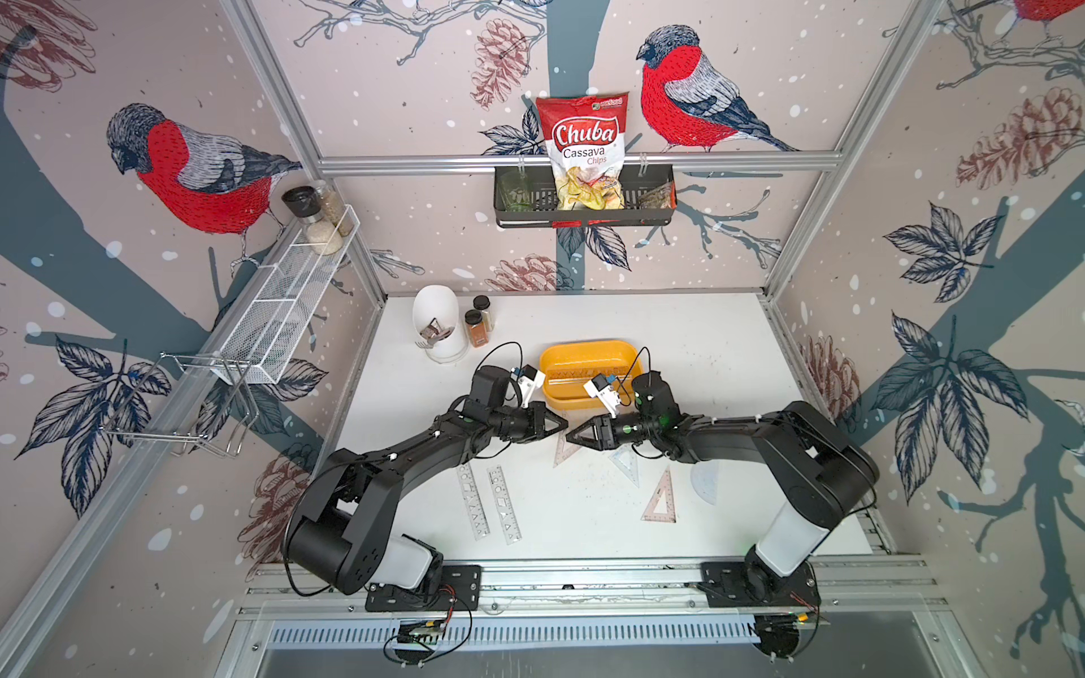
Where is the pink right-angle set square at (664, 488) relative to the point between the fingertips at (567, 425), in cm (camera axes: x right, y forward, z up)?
20.5, 2.4, -13.7
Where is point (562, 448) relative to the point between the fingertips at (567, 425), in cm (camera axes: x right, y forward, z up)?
-1.0, -1.9, -4.1
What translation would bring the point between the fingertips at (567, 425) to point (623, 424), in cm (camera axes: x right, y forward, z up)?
10.7, -5.1, 1.4
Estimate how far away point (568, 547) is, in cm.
78.8
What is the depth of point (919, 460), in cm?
77.7
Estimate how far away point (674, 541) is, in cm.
81.6
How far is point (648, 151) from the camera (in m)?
0.958
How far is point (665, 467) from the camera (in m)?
0.892
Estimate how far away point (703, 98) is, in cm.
87.6
